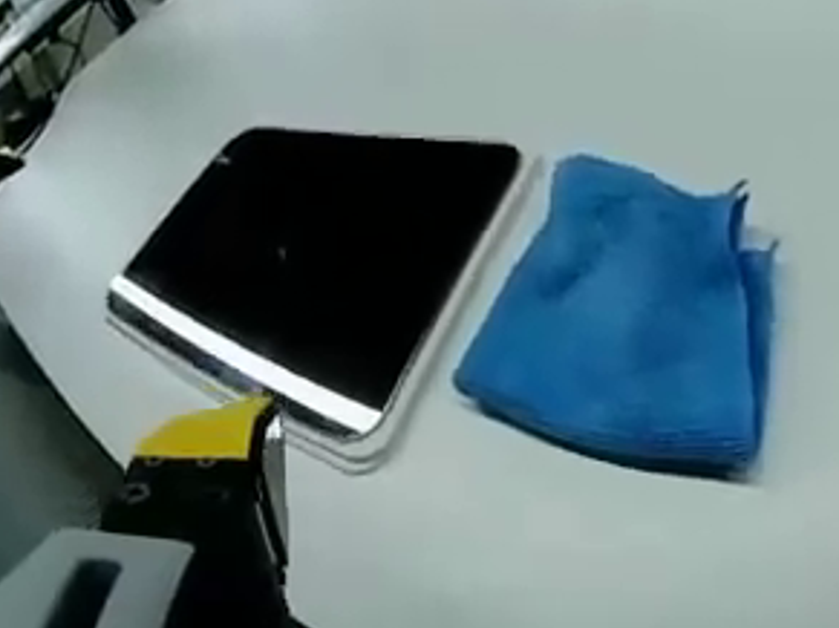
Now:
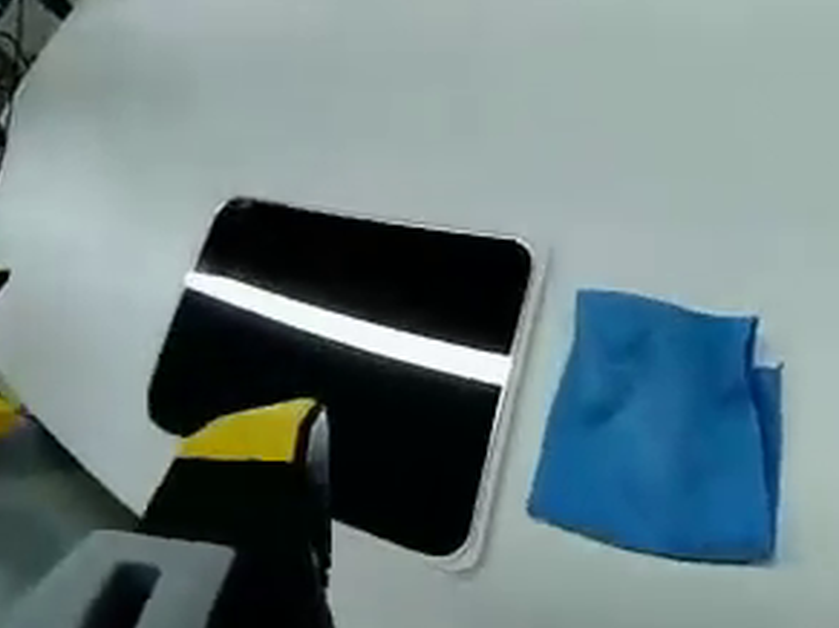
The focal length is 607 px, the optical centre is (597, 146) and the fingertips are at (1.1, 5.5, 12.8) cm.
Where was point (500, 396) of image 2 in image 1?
[457, 281]
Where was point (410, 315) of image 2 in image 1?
[389, 210]
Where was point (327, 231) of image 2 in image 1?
[329, 148]
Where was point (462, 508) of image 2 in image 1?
[384, 387]
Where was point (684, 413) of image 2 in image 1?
[657, 280]
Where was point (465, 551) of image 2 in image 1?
[375, 434]
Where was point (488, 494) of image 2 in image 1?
[417, 372]
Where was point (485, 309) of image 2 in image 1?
[465, 204]
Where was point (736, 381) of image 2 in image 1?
[721, 252]
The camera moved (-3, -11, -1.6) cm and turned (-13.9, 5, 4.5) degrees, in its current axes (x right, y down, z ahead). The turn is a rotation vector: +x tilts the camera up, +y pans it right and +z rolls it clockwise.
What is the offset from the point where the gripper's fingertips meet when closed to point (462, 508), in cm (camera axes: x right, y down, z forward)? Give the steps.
In image 1: (384, 387)
Lens distortion: too large to triangulate
Estimated depth ≈ 22.0 cm
Right of the camera ≈ -5.7 cm
Down from the camera ≈ 15.4 cm
From the fingertips = (right, down, depth) - fingertips = (-5.7, 15.4, 22.0) - (1.1, 5.5, 12.8) = (-6.8, 9.9, 9.2) cm
Between the fingers? no
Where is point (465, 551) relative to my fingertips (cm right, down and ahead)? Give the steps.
In image 1: (375, 434)
Lens distortion: too large to triangulate
Estimated depth ≈ 20.9 cm
Right of the camera ≈ -5.6 cm
Down from the camera ≈ 17.1 cm
From the fingertips = (right, down, depth) - fingertips = (-5.6, 17.1, 20.9) - (1.1, 5.5, 12.8) = (-6.7, 11.6, 8.1) cm
Between the fingers? no
